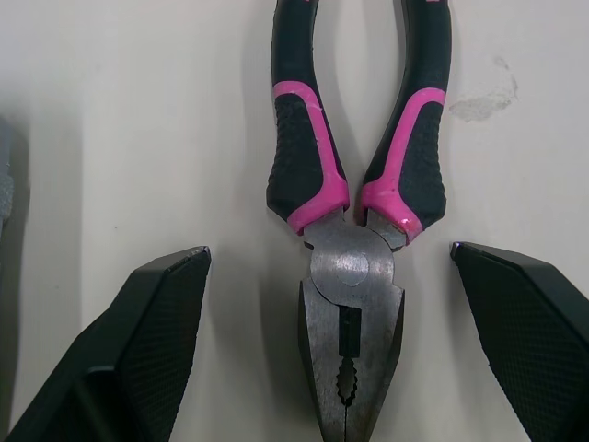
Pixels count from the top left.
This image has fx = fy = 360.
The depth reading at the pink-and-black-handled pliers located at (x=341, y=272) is nine centimetres.
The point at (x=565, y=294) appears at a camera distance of seven centimetres.
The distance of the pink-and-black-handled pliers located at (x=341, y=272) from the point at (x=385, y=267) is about one centimetre.
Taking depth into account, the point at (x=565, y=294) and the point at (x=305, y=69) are nine centimetres apart.
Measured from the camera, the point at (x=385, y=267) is nine centimetres away.
